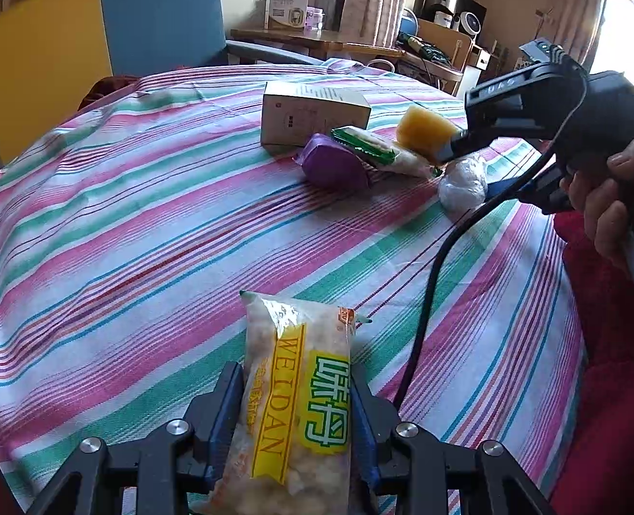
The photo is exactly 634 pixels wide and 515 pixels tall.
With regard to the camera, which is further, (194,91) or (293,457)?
(194,91)

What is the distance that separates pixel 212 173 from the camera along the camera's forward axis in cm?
22.2

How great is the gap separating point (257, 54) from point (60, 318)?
85.3cm

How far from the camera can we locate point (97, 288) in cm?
13.2

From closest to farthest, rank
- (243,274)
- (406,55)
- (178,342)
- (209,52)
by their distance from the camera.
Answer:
(178,342)
(243,274)
(209,52)
(406,55)

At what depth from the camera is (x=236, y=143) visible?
0.859 ft

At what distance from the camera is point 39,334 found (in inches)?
4.11

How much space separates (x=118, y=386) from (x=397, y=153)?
218 millimetres

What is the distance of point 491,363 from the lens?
140mm

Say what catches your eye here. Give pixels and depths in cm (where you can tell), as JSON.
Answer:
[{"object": "purple packet", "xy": [332, 167], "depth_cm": 19.9}, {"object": "yellow-and-green WEIDAN snack packet", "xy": [293, 414], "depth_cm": 8.7}, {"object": "blue-and-yellow chair", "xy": [98, 41]}, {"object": "sponge", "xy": [423, 131], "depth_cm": 23.9}, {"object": "striped tablecloth", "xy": [123, 244], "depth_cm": 15.7}, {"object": "beige box", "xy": [312, 116], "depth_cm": 24.9}]

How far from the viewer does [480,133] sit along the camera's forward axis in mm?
179

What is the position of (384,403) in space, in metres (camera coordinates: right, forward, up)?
(0.023, 0.086, -0.046)

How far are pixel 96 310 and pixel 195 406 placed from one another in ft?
0.305

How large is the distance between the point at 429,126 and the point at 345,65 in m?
0.500

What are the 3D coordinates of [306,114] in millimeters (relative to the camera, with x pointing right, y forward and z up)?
(-7, 247, 130)

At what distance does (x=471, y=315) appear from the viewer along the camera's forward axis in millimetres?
163

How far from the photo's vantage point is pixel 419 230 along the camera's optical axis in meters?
0.211

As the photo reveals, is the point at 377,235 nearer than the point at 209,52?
Yes
